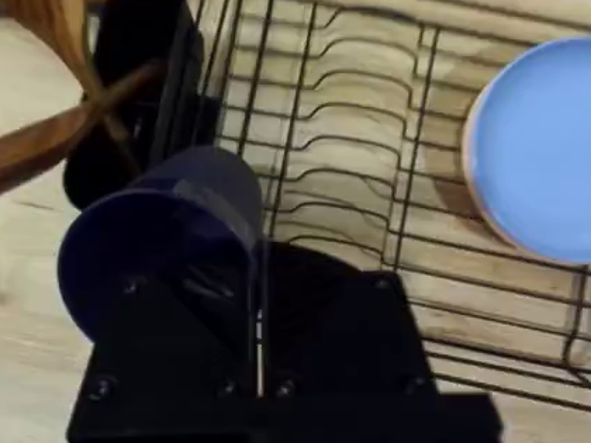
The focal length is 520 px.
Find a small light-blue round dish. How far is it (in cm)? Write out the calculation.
Pixel: (577, 131)
Edges: (578, 38), (578, 263)
Span in the image = 263 − 38 = 225 px
Actual span ≈ 17.9 cm
Distance = focal length × actual span / span in the image = 520 × 17.9 / 225 = 41.4 cm
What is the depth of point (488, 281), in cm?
45.1
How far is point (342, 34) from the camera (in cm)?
46.5
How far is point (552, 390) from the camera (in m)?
0.446
